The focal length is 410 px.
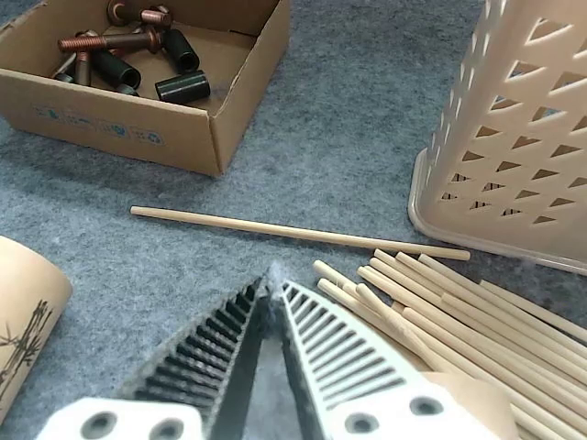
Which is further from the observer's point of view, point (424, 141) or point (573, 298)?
point (424, 141)

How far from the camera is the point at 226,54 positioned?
33.3 centimetres

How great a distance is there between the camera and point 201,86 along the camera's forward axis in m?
0.29

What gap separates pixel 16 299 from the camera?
167mm

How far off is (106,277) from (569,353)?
0.771 ft

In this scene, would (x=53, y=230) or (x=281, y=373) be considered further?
(x=53, y=230)

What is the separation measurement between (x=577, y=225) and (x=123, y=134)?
0.25m

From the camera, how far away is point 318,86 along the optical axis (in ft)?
1.03

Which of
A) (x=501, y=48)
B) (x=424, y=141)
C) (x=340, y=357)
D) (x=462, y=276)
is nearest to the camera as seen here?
(x=340, y=357)

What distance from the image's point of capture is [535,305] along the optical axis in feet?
0.69

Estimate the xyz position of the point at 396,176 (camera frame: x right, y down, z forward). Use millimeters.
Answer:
(66, -28, 266)

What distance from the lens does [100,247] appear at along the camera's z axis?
0.768 ft

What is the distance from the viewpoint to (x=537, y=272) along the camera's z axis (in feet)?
0.75

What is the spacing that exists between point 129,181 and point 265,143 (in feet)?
0.30

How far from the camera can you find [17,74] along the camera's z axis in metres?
0.24

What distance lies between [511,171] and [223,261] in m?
0.15

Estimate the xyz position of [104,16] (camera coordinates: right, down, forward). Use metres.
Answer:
(-0.157, -0.168, 0.345)

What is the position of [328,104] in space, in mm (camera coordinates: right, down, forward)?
(26, -85, 304)

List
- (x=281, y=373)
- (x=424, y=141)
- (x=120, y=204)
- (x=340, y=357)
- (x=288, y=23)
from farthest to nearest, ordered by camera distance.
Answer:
(x=288, y=23), (x=424, y=141), (x=120, y=204), (x=281, y=373), (x=340, y=357)

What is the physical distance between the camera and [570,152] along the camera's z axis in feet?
0.55

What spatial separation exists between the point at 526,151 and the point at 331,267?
0.356ft

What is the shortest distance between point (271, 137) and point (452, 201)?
12.9 cm

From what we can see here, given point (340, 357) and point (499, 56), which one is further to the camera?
point (499, 56)
